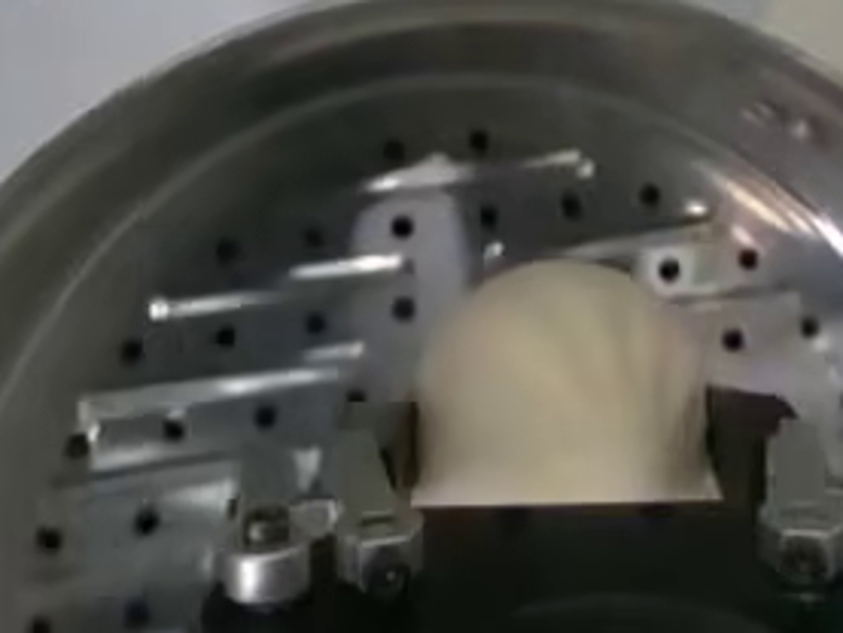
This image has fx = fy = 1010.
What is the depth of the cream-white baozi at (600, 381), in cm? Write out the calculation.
True span ~ 6.6 cm
Edge pixels: (419, 385), (705, 379)
Span in pixels = sqrt((705 - 419)**2 + (385 - 379)**2) = 286 px
Distance = focal length * true span / span in pixels = 1010 * 6.6 / 286 = 23.3 cm
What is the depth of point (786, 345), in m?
0.298
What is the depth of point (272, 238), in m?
0.279
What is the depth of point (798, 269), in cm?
29.9
